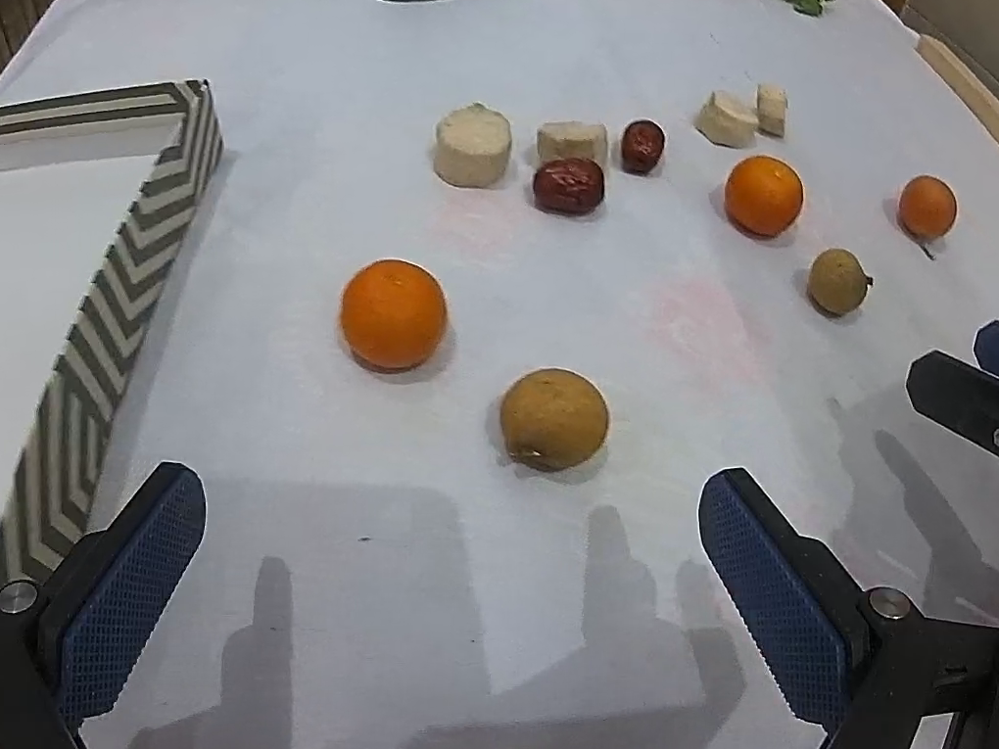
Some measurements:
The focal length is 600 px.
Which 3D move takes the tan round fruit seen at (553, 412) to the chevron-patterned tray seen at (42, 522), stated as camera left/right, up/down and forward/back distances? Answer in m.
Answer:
0.127 to the left; 0.027 down; 0.030 back
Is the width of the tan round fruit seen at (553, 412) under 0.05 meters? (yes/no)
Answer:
yes
